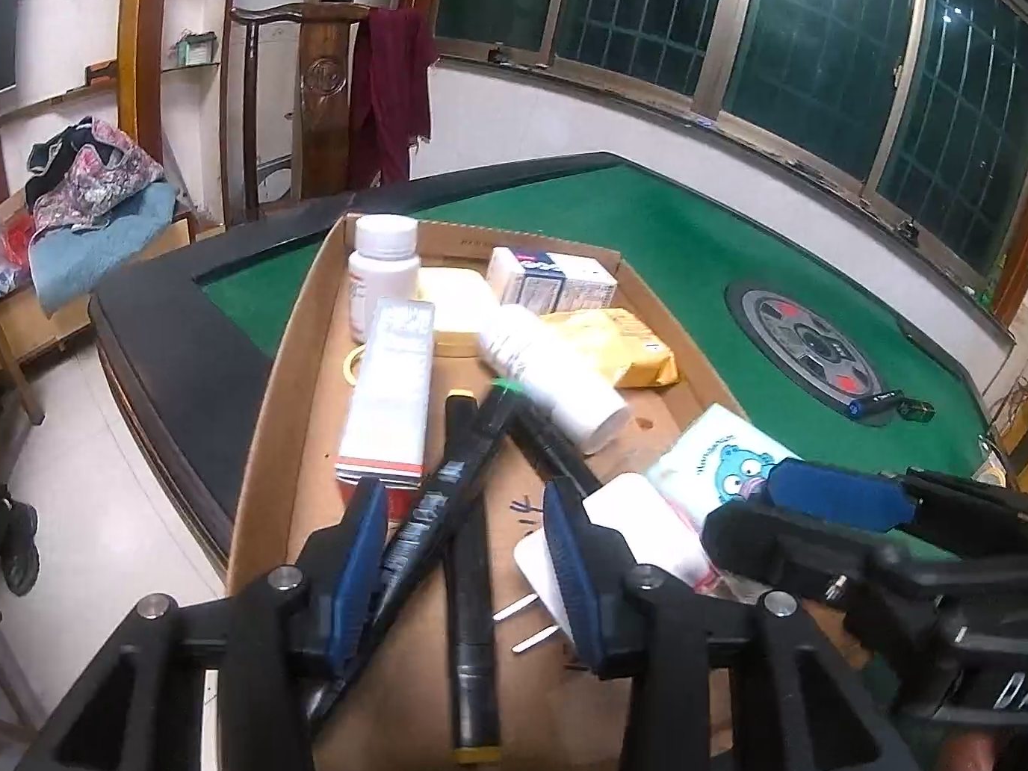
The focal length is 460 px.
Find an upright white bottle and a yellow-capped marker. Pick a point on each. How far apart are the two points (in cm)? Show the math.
Upright white bottle: at (385, 273), depth ≈ 20.9 cm
Yellow-capped marker: at (471, 621), depth ≈ 11.9 cm
Gap in the image plane ≈ 12.4 cm
Depth gap = 20.9 − 11.9 = 9.0 cm
Distance = √(gap in the image plane² + depth gap²) = √(12.4² + 9.0²) = 15.3 cm
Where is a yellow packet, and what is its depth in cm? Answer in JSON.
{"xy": [623, 343], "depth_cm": 23.4}
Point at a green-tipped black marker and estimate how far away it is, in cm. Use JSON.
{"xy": [452, 486], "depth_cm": 14.5}
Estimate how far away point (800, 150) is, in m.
1.084
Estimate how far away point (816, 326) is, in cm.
41.1
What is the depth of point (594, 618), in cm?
7.0
